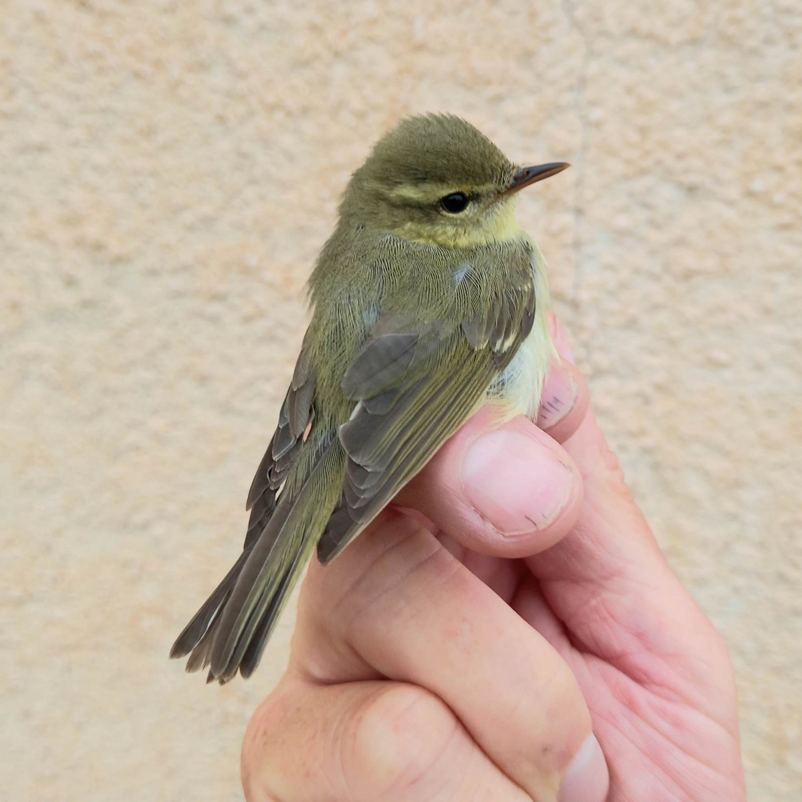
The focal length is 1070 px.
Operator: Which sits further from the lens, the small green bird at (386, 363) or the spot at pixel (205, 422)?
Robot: The spot at pixel (205, 422)
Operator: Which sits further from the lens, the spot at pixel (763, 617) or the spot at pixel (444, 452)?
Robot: The spot at pixel (763, 617)
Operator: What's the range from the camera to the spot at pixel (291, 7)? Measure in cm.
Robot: 21.7 cm
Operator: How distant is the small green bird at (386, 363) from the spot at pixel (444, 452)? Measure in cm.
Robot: 1.6 cm
